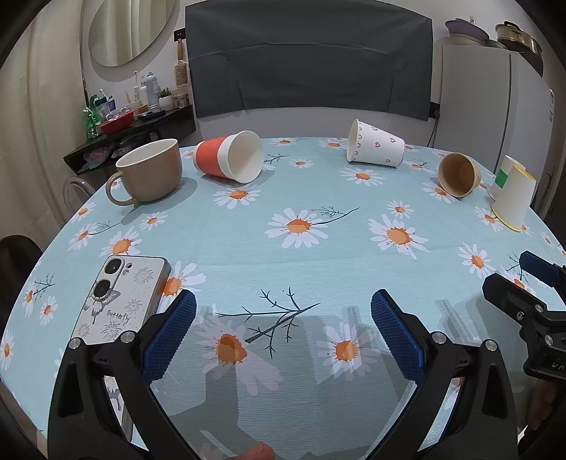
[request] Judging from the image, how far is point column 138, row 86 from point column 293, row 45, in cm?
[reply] About 74.9 cm, straight-line.
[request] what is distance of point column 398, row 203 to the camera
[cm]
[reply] Approximately 24.9 cm.
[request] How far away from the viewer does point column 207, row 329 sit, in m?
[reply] It's about 0.134 m away.
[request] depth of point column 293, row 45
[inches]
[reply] The camera is 26.3 in from point column 293, row 45.
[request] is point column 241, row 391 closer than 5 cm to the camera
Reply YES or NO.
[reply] NO
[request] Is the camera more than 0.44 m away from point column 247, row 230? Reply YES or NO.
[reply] NO
